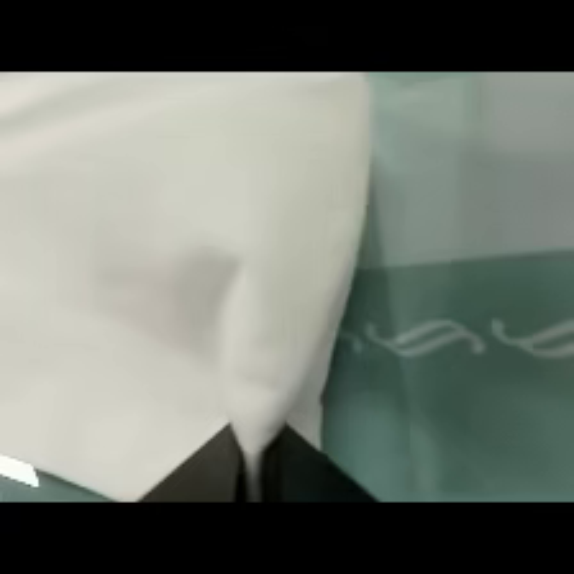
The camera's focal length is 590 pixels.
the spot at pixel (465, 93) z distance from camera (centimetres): 13
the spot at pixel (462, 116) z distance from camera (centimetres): 14
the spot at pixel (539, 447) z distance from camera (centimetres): 14
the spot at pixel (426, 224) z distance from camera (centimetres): 15
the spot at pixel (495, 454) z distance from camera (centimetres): 15
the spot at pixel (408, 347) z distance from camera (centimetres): 16
